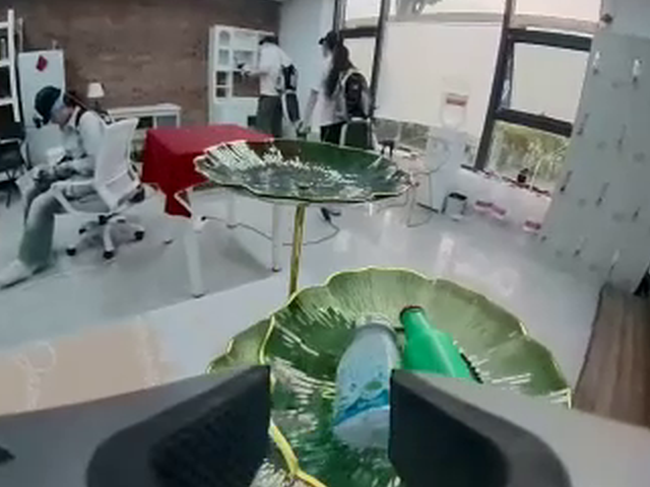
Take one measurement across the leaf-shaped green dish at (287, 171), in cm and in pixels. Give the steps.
Real span: about 16.9 cm
Edges: (200, 171), (403, 171)
Apparent span = 403 - 200 = 203 px
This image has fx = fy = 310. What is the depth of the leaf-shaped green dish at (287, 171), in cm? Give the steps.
Distance from the camera = focal length * real span / apparent span = 310 * 16.9 / 203 = 25.8 cm
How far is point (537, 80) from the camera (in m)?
2.571
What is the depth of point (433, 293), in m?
0.260
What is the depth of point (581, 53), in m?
2.180
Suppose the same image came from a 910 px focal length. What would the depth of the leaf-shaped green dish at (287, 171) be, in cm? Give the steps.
Distance from the camera = focal length * real span / apparent span = 910 * 16.9 / 203 = 75.8 cm
